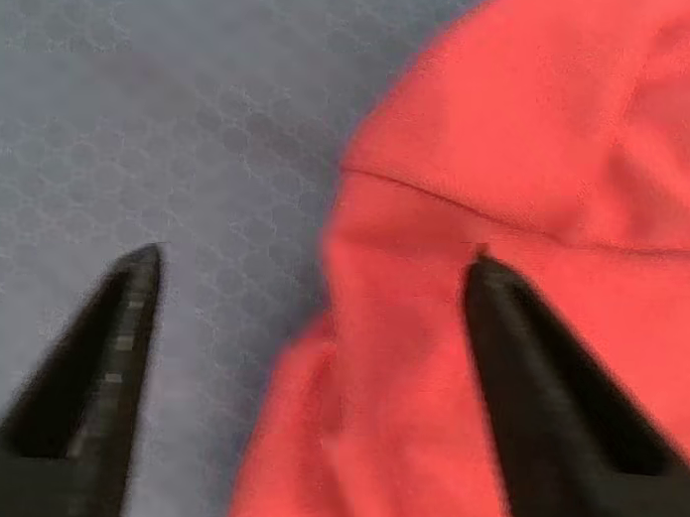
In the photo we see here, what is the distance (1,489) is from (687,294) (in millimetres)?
156

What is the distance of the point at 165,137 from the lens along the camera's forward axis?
0.533ft

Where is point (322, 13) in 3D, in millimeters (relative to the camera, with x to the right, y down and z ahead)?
(-7, -61, 166)

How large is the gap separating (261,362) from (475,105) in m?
0.079

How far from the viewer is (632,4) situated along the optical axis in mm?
152

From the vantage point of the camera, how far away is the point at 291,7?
16.5 centimetres

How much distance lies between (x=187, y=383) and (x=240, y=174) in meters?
0.055

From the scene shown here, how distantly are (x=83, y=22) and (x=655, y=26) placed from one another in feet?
0.443

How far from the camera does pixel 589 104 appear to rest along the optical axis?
0.151 metres

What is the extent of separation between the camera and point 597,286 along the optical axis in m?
0.165

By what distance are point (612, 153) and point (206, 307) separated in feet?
0.337

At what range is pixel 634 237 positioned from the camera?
163mm

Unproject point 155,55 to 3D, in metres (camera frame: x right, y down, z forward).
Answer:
(-0.049, -0.052, 0.162)

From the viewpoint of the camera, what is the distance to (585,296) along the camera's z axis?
0.165 m

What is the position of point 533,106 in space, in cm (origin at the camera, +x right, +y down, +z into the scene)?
(4.1, -3.3, 15.1)

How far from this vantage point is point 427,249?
0.152m

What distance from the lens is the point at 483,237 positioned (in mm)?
154

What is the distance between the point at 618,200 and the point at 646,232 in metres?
0.010
